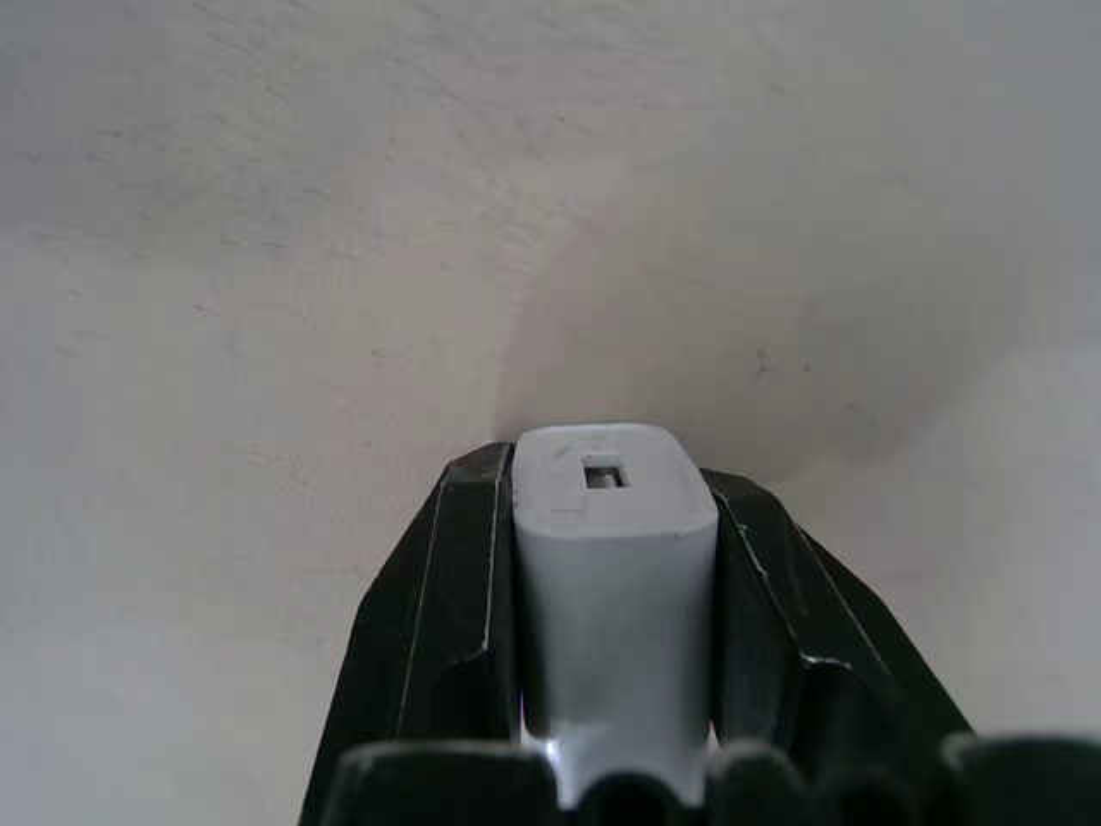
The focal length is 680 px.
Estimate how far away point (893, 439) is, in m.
0.102
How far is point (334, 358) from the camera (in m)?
0.098
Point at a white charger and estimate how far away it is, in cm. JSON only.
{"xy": [613, 506], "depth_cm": 7.6}
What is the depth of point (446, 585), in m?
0.066
